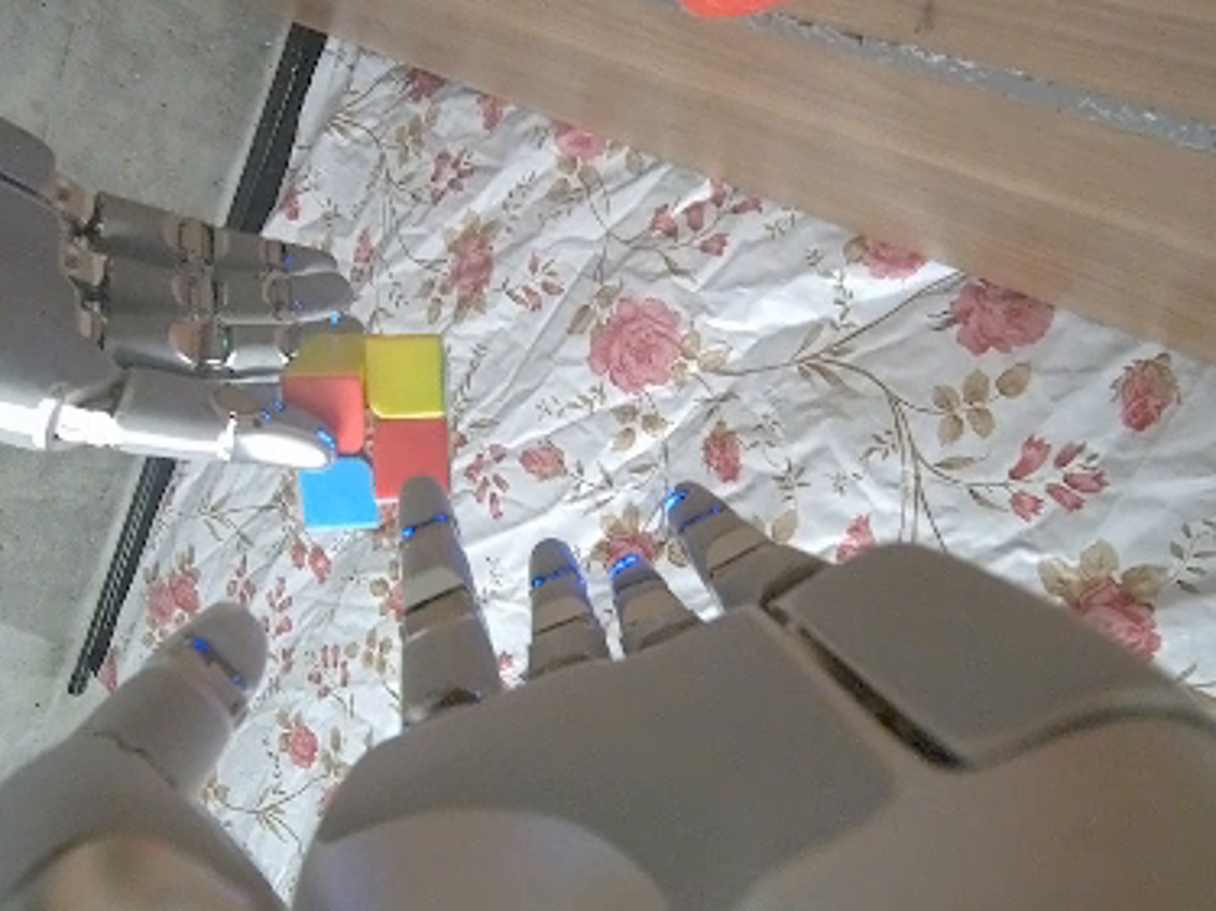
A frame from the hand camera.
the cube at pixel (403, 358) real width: 2.5 cm
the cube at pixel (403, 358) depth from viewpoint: 23.4 cm
